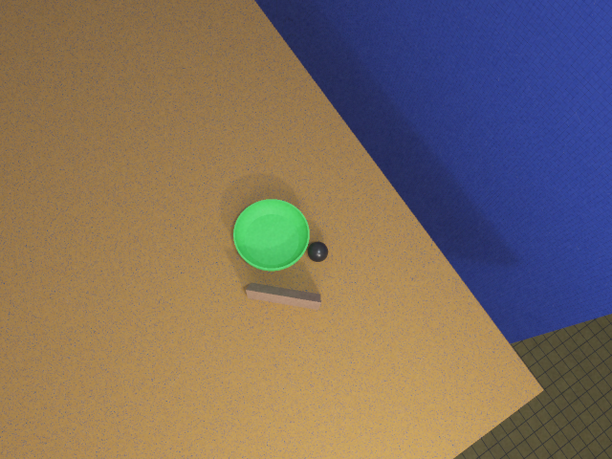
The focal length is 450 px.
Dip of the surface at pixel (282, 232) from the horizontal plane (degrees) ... 0
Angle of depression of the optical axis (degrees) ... 68
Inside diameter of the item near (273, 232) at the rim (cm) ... 12
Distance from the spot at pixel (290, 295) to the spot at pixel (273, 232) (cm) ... 12
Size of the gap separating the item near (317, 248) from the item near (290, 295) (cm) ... 5
